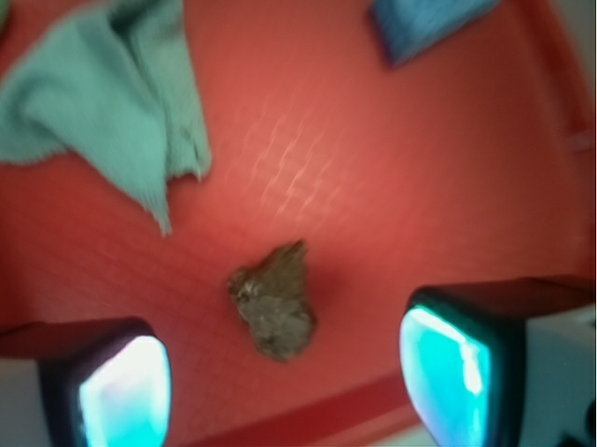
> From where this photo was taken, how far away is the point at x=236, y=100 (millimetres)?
Approximately 121 mm.
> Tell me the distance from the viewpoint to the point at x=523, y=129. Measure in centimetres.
I'd say 14.0 cm.
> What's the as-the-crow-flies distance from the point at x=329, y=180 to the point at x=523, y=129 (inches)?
4.0 in
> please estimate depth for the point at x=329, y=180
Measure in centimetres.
It's 12.7 cm away.
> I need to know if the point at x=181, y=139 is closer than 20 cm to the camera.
yes
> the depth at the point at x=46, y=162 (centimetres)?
I'd estimate 11.1 cm.
